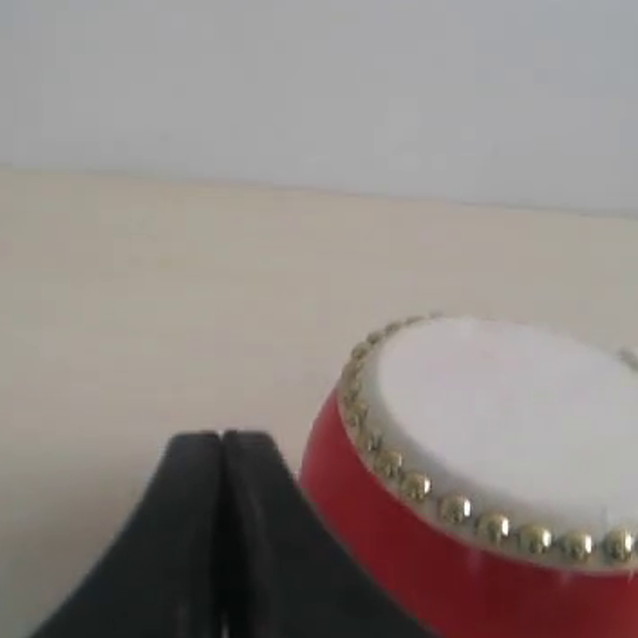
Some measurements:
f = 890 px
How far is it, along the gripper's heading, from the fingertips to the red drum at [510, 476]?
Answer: 11.9 cm ahead.
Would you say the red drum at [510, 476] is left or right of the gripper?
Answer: Right for the red drum at [510, 476].
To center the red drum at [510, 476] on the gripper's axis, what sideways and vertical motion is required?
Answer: Go 8.4 cm right and 7.7 cm down.
